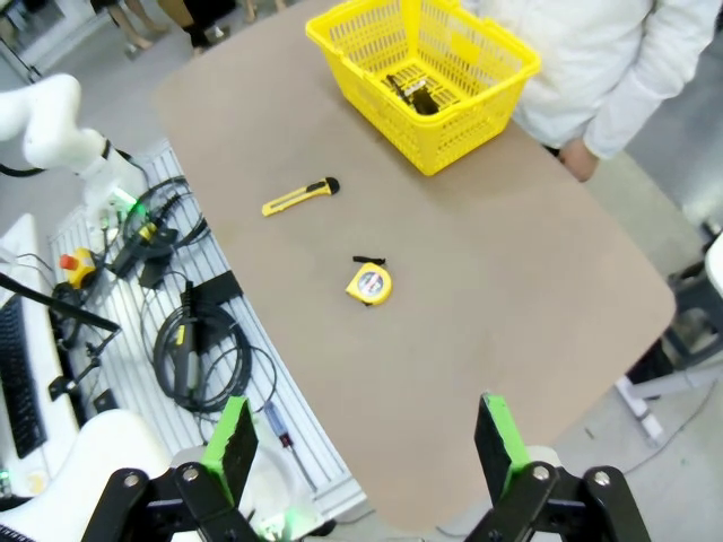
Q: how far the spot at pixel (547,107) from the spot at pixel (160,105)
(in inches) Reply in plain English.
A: Roughly 35.2 in in a straight line.
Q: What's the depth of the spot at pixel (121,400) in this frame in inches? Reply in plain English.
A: The depth is 30.8 in.
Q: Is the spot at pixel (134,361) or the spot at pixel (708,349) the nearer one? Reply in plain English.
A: It looks like the spot at pixel (134,361) is nearer.
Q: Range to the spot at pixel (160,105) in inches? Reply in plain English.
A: About 35.1 in.
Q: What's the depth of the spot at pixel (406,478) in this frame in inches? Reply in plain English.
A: The camera is 20.9 in from the spot at pixel (406,478).
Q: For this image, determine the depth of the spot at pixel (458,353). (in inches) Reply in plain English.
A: Roughly 23.0 in from the viewpoint.
